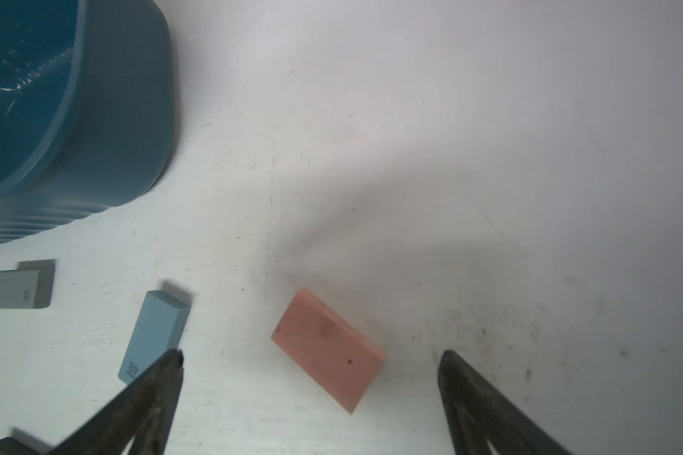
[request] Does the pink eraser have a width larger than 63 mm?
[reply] no
